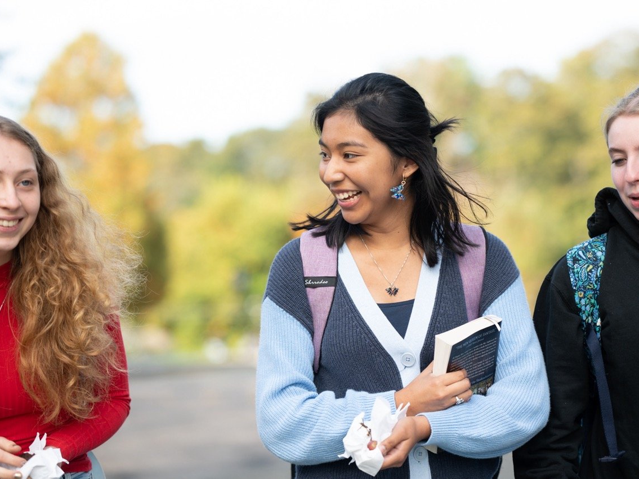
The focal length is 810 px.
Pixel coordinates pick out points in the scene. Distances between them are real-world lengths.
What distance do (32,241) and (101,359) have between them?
1.78ft

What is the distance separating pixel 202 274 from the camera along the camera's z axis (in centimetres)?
3178

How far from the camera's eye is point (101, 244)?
3.46m

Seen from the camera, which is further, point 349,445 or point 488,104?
point 488,104

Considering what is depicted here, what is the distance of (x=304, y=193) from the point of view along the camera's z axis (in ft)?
102

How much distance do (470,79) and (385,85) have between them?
34.9 meters

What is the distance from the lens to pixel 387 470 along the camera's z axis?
284 cm

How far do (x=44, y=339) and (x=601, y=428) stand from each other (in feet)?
6.84

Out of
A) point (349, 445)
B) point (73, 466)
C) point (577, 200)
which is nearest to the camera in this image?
point (349, 445)

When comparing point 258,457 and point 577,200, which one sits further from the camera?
point 577,200

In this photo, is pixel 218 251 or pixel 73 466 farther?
pixel 218 251

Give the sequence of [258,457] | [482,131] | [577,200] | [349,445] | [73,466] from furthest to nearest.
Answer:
1. [482,131]
2. [577,200]
3. [258,457]
4. [73,466]
5. [349,445]

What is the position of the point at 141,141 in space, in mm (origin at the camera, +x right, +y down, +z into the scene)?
(-6484, -3559, 29317)

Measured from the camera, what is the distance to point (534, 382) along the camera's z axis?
2869 mm

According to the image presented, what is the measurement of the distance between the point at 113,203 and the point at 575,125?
16.7 metres

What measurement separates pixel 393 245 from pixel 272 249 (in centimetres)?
2831

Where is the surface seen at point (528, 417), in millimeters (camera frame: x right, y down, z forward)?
(729, 622, 2806)

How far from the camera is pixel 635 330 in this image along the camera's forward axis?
286cm

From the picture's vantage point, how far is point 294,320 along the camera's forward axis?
2.93m

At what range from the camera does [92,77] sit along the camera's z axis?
28.8 meters

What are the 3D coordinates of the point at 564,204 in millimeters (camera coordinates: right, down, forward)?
(8609, -1244, 28254)

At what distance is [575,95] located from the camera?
97.2 feet

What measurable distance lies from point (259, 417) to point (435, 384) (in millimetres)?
632
